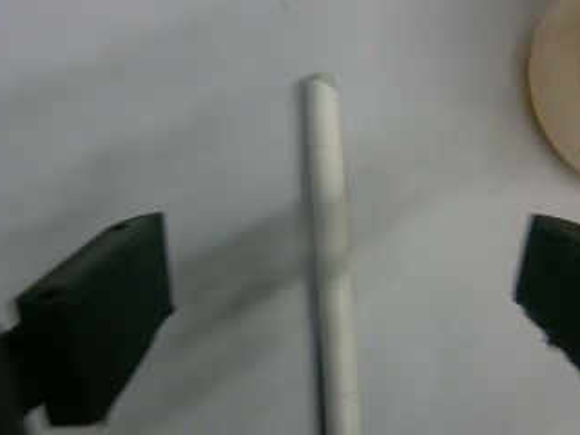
camera range to the thin white stick seen at <328, 252>: 0.149 m
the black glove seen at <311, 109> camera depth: not found
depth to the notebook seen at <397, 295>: can't see any notebook
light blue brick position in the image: can't see any light blue brick
the spot at <71, 234> distance from lens: 0.141 m
